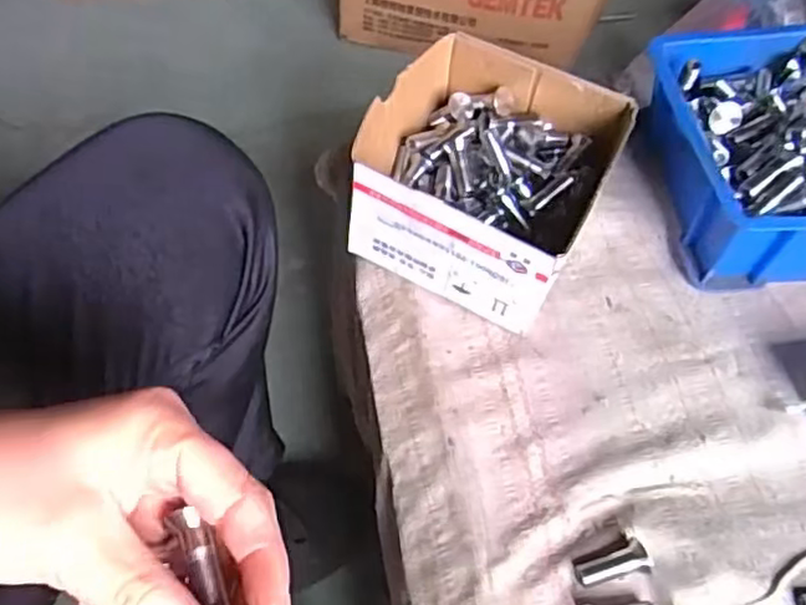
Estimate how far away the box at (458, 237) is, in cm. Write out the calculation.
Endpoints: (537, 61), (424, 290)
True span: about 16.3 cm
Span in the image = sqrt((537 - 424)^2 + (290 - 61)^2) = 255 px
Focal length: about 730 px
Distance from the camera = focal length * true span / span in the image = 730 * 16.3 / 255 = 46.7 cm
